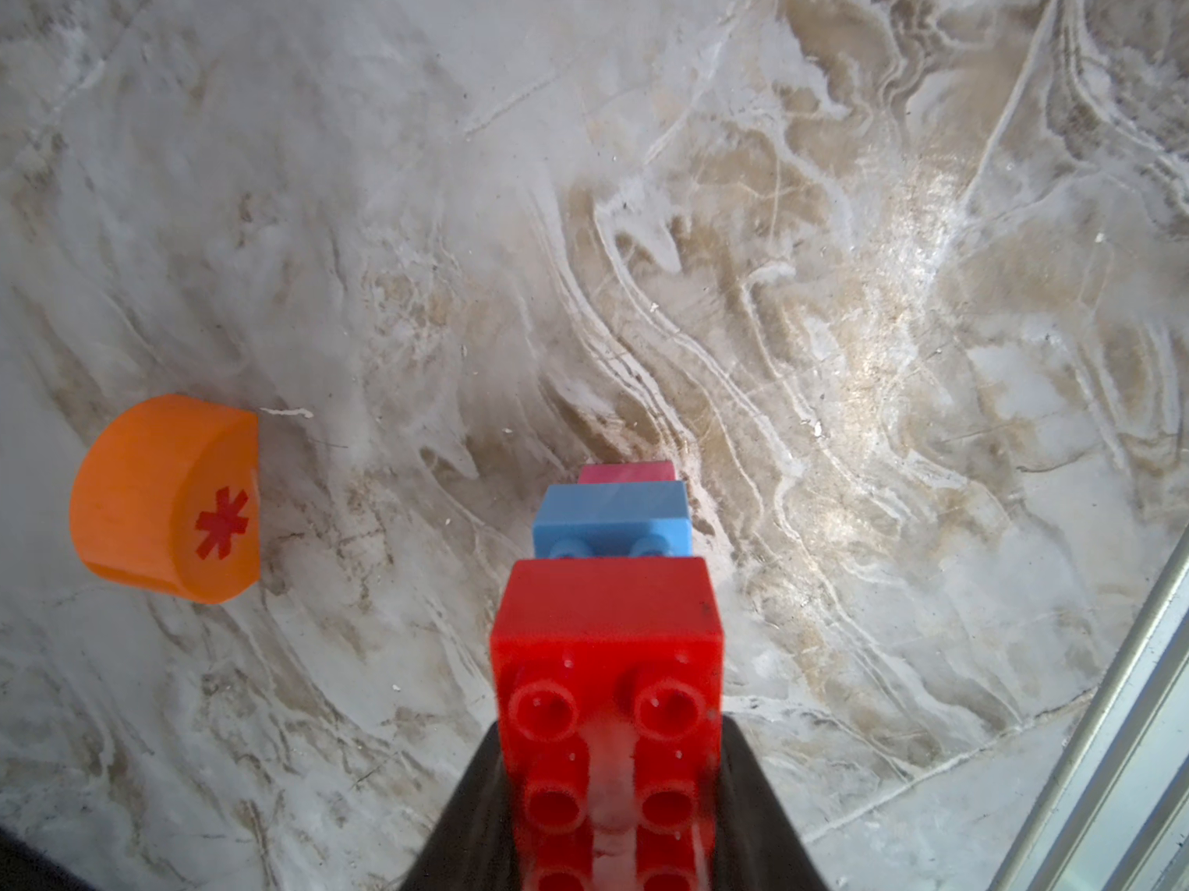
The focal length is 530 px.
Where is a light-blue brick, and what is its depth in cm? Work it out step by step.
Pixel: (608, 521)
Endpoints: (535, 521), (689, 518)
Size in the image = sqrt((689 - 535)^2 + (521 - 518)^2) = 154 px
Actual size: about 3.0 cm
Depth = focal length * actual size / size in the image = 530 * 3.0 / 154 = 10.3 cm
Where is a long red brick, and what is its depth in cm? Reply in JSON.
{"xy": [606, 634], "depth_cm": 7.0}
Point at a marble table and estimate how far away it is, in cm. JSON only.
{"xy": [888, 284], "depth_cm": 15.9}
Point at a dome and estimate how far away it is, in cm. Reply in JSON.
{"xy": [151, 496], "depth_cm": 15.6}
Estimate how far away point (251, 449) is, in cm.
18.3
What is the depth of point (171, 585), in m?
0.17
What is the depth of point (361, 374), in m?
0.18
